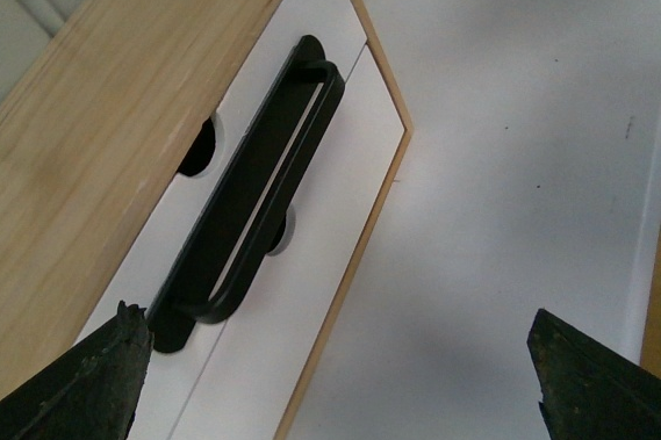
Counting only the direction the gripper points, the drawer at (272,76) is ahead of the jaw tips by 19.6 cm.
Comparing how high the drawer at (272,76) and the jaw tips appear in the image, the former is higher.
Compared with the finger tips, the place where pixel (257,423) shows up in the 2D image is lower.
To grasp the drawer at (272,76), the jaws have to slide left.
